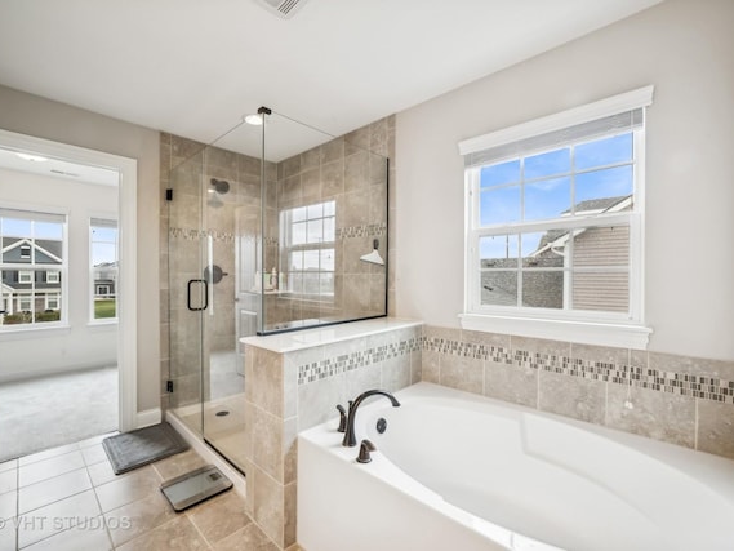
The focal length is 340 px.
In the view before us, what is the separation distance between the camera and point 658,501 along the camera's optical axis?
1329 mm

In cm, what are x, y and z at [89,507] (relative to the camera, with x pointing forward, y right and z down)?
(177, -149, 125)

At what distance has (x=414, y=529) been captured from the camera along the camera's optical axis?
3.71 feet

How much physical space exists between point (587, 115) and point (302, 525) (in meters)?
2.43

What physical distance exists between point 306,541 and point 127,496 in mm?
1122

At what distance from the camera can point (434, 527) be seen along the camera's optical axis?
3.54ft

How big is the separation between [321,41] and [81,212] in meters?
4.38

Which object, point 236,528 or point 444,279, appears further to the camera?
point 444,279

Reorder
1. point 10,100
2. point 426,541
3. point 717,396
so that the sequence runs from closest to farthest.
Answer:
point 426,541, point 717,396, point 10,100

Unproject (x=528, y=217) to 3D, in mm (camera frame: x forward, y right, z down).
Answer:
(2007, 948, -342)

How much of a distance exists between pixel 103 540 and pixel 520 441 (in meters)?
2.06

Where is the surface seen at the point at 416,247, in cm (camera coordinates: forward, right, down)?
(243, 35, -20)

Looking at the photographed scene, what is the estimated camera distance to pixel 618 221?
5.54ft

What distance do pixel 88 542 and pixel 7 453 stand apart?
1346 millimetres

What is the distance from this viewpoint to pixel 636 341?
5.19 ft

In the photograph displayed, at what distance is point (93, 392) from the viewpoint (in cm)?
347

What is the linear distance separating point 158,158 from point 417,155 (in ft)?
7.00

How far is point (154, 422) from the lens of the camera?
8.97 ft

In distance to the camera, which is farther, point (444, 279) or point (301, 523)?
point (444, 279)

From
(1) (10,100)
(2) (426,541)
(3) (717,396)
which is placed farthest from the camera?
(1) (10,100)

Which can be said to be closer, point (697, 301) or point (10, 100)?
point (697, 301)

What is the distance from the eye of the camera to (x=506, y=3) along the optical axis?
5.00 feet

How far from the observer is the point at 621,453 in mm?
1484
